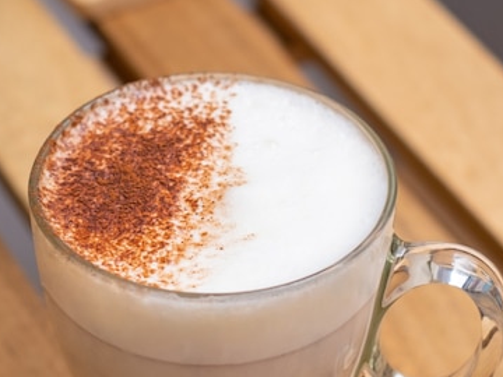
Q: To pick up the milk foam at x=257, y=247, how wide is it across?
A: About 8.0 centimeters.
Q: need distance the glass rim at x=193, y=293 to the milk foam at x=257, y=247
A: About 2.4 centimeters.
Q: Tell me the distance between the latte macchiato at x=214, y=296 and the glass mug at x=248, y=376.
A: About 2.9 centimeters.
